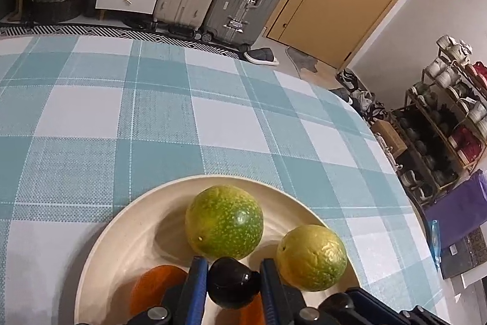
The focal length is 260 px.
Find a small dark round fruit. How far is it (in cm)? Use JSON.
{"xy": [233, 288], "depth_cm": 11.5}
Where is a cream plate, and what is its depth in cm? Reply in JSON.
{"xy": [116, 271], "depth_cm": 14.4}
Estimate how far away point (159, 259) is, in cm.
16.6
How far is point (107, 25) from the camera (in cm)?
117.5
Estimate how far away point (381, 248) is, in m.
0.29
